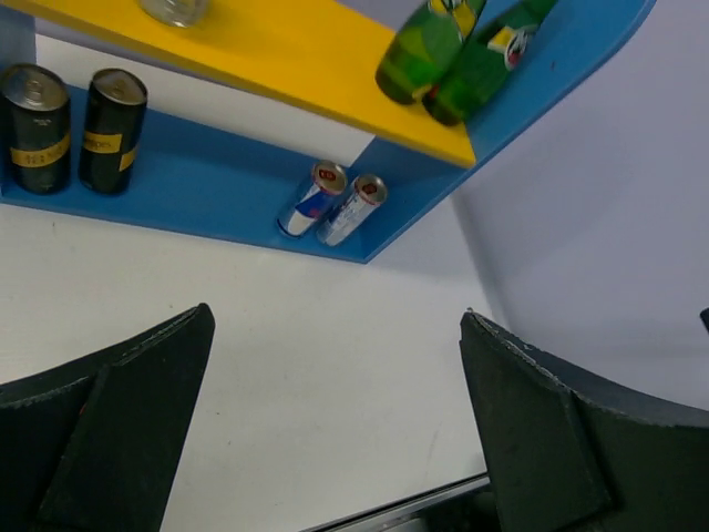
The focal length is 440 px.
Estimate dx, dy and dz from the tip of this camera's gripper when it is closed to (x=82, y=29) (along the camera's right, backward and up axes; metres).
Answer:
(-0.202, -0.180, 0.202)

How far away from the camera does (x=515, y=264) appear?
916 millimetres

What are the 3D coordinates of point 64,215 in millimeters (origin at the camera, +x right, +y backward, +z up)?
(-347, -517, 64)

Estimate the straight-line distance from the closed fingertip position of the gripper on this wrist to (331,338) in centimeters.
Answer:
49.6

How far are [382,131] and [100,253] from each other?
365mm

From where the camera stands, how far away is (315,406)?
0.578 metres

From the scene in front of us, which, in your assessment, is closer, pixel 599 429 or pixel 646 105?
pixel 599 429

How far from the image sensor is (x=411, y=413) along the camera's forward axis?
2.141ft

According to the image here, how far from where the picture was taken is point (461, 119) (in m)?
0.532

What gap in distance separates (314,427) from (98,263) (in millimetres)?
335

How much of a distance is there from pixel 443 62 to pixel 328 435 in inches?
18.50

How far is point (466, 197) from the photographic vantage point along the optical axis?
1031 millimetres

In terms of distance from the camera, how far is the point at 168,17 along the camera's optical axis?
358 millimetres

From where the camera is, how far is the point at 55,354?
0.452 m

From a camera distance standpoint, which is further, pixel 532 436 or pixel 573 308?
pixel 573 308

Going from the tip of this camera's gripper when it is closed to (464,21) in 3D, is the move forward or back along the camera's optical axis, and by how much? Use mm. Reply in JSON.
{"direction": "forward", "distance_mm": 273}

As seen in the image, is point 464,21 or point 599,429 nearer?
point 599,429

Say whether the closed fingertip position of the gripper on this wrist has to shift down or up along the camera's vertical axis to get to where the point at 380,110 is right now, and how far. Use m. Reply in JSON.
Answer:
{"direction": "up", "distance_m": 0.192}

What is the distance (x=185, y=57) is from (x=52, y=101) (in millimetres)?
149

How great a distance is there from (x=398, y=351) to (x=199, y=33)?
19.94 inches

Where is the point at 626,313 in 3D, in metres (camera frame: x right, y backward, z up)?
(0.465, -0.731, -0.075)

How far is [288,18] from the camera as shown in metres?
0.461

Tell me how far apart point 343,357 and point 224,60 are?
0.416 meters

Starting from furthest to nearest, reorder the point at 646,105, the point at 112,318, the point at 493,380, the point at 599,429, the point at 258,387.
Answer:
the point at 646,105
the point at 258,387
the point at 112,318
the point at 493,380
the point at 599,429

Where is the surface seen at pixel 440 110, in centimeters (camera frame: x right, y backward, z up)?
(10.5, -51.9, 19.0)

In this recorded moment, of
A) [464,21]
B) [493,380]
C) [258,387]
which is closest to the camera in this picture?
[493,380]

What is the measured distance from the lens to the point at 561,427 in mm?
78
